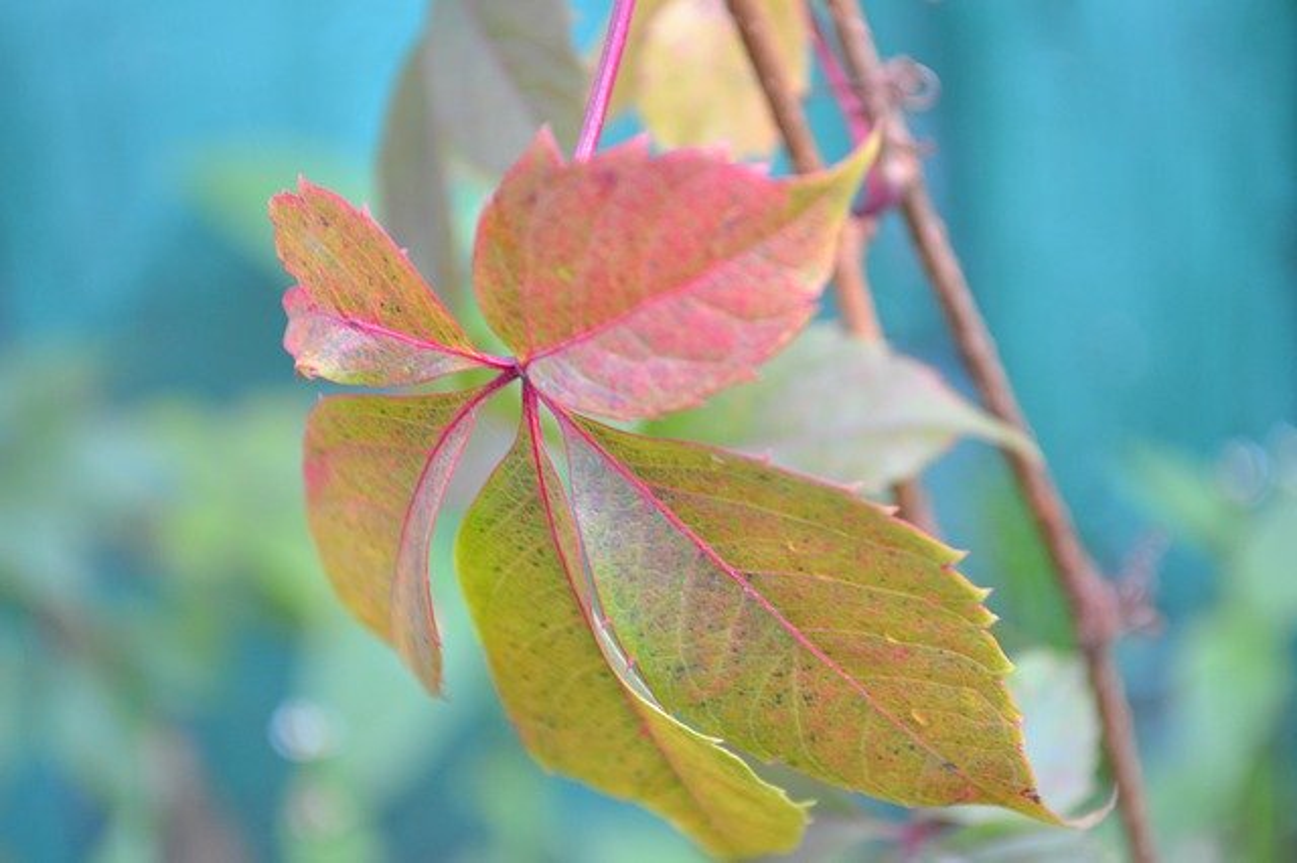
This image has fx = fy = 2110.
| width across the green leaflet at pixel (797,620) (m) | 0.034 |
| the pink leaflet at pixel (653,270) est. width (m) | 0.030 |
| the pink leaflet at pixel (653,270) z-depth (m) | 0.237 |
| the green leaflet at pixel (797,620) distance to camera (m) | 0.262 |
